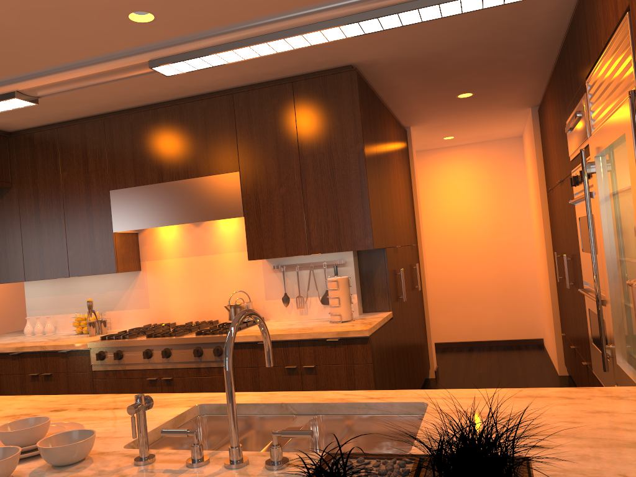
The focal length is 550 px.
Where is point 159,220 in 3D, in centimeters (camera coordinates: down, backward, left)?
(-13, -401, 115)

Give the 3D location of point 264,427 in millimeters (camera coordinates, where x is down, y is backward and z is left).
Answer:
(606, -1770, 173)

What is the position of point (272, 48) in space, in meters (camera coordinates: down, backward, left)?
(-0.41, -1.19, 0.10)

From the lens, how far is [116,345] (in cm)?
368

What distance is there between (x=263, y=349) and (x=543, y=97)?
329 centimetres

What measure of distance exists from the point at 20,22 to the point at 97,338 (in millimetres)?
2255

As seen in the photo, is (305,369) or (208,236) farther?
(208,236)

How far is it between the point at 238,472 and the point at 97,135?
357 centimetres

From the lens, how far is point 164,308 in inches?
171

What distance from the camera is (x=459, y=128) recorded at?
19.8 feet

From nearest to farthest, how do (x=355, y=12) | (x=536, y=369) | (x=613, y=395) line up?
(x=355, y=12), (x=613, y=395), (x=536, y=369)

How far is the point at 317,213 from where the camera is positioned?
12.0ft

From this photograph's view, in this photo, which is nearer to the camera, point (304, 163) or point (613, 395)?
point (613, 395)

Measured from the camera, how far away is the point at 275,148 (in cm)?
374

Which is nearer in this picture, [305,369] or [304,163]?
[305,369]

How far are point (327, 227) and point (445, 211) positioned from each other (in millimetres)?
3871

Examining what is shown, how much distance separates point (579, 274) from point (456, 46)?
68.1 inches

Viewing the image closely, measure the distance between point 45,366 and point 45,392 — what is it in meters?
0.18

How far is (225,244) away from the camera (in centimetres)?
419

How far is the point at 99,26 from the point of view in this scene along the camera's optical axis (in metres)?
2.71

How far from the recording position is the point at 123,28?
277cm

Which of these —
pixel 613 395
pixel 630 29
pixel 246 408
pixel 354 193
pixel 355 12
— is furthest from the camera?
pixel 354 193

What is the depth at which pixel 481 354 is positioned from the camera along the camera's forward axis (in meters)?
6.56
